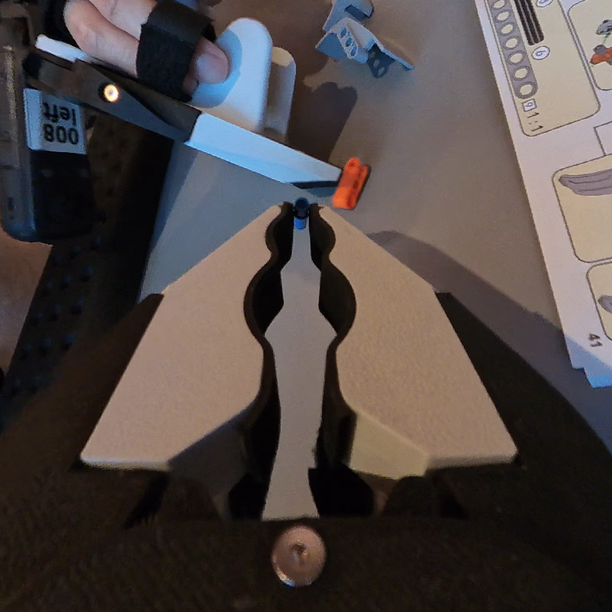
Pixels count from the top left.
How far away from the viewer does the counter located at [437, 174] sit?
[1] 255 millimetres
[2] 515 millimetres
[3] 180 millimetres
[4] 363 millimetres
3
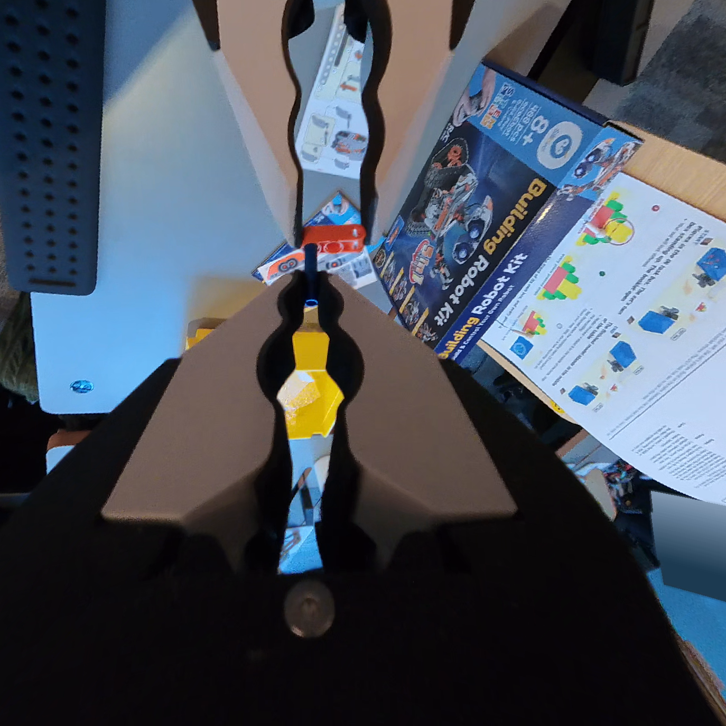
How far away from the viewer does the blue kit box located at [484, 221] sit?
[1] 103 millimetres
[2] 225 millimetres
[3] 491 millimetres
3
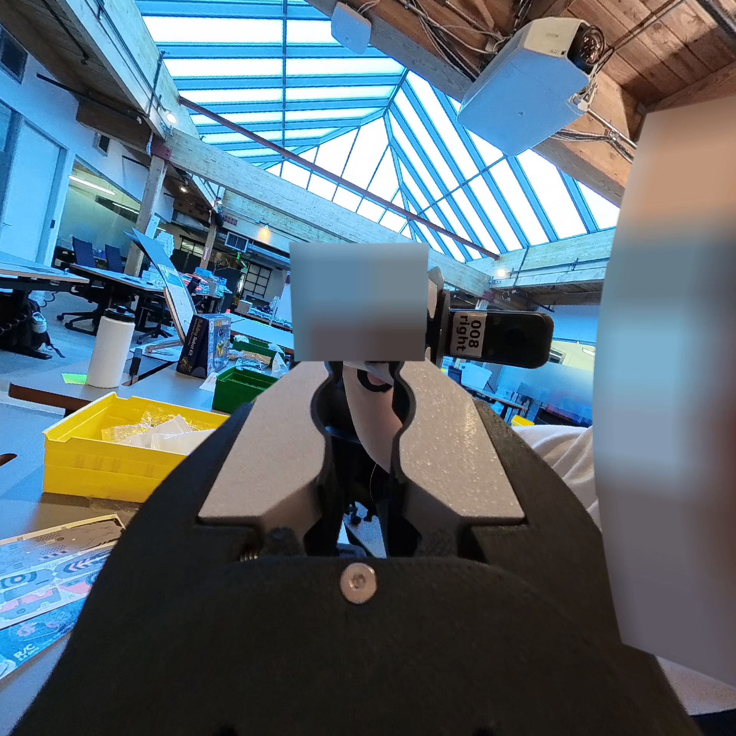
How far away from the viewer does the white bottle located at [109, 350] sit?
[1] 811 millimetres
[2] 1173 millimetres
1
